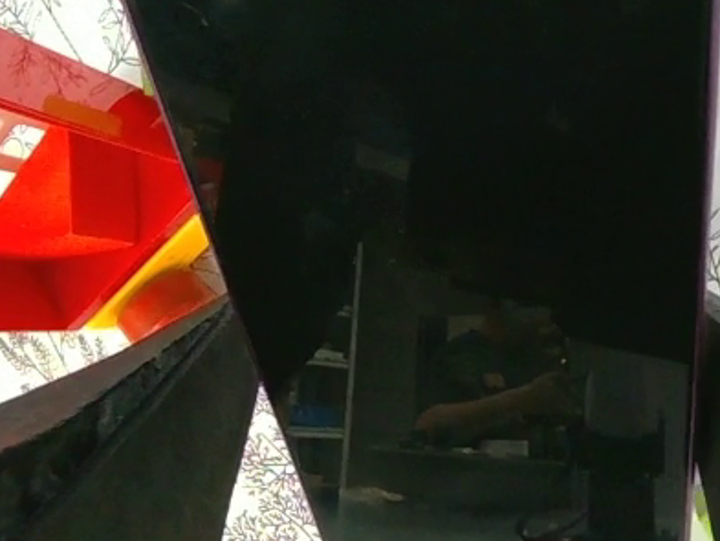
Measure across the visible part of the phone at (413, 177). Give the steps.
True size ~ 6.7 cm
Opposite edges: (193, 177), (709, 177)
Size in the image = 709 - 193 = 516 px
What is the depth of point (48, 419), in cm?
8.4
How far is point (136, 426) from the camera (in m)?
0.10
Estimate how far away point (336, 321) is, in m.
0.12
